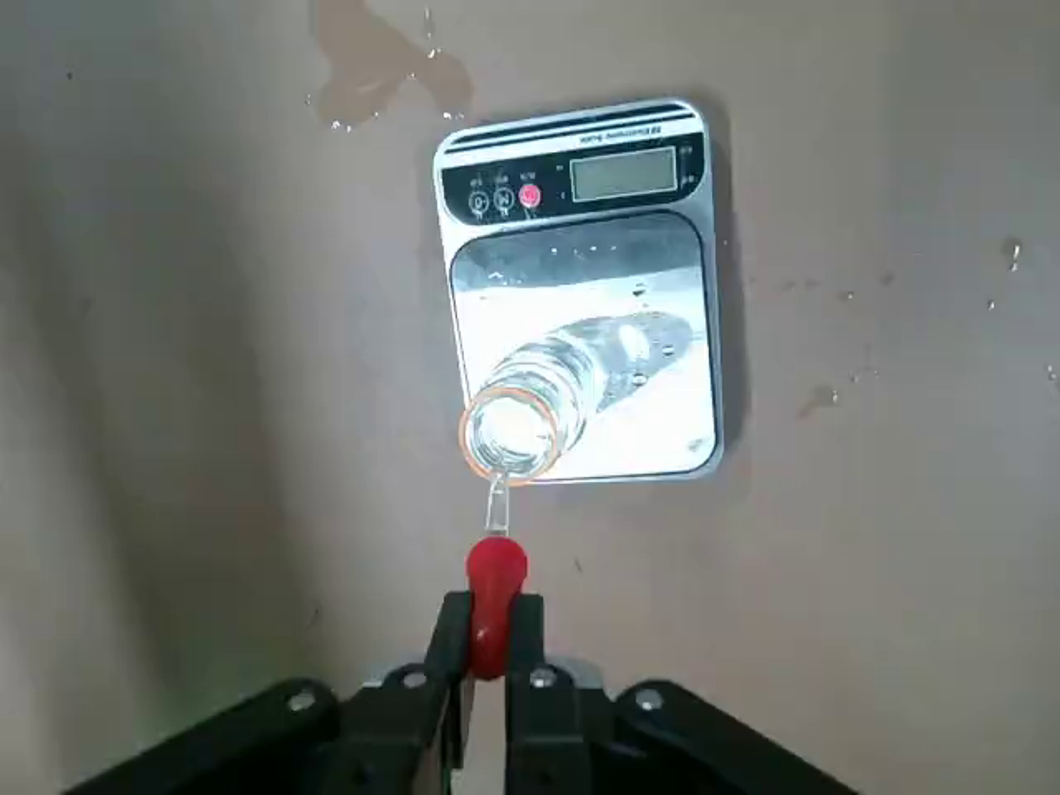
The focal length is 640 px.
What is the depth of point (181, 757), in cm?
8.9
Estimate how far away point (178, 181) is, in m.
0.41
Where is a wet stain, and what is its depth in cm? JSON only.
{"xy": [373, 75], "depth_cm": 36.5}
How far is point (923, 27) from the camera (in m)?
0.31
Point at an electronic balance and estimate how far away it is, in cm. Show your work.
Position in the image: (580, 173)
Opposite edges: (569, 113), (589, 478)
Size in pixels = √((589 - 569)² + (478 - 113)²) = 366 px
Real size ≈ 20.0 cm
Distance from the camera = focal length × real size / size in pixels = 640 × 20.0 / 366 = 35.0 cm
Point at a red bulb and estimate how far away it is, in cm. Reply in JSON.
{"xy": [492, 578], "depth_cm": 15.4}
